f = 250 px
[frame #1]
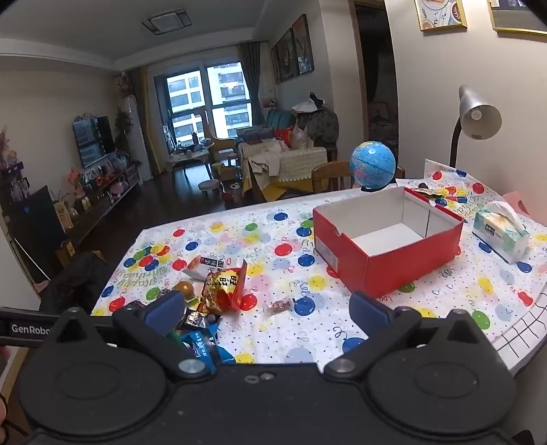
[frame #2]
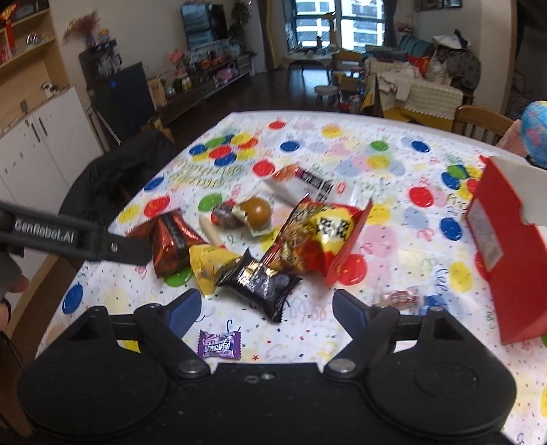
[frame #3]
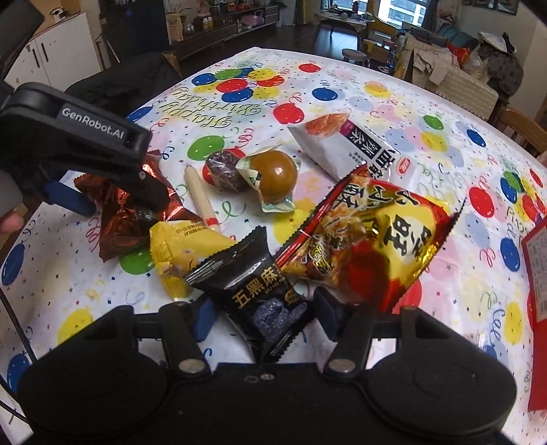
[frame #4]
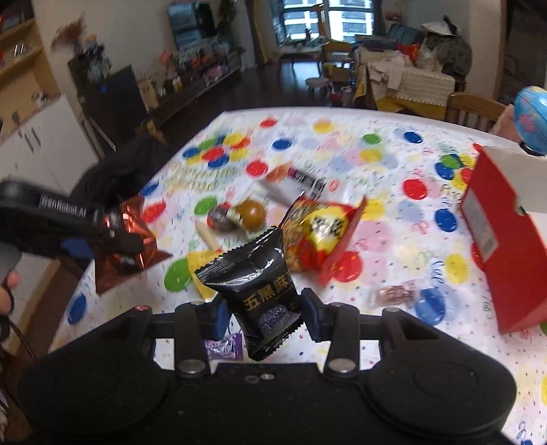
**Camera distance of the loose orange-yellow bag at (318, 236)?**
9.4 inches

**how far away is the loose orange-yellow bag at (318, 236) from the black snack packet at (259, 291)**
5.2 inches

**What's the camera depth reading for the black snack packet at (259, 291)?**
4.7 inches

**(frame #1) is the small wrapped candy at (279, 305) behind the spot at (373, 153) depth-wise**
No

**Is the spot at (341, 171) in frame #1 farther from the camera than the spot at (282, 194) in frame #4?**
Yes

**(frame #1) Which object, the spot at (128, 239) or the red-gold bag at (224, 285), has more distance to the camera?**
The spot at (128, 239)

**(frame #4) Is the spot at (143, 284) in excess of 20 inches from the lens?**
No

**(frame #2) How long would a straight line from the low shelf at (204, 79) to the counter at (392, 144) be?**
121.9 inches

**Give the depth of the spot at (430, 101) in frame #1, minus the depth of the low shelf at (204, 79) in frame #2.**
-71.6 inches

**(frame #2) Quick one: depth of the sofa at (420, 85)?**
54.2 inches

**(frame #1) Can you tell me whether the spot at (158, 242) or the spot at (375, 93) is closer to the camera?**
The spot at (158, 242)

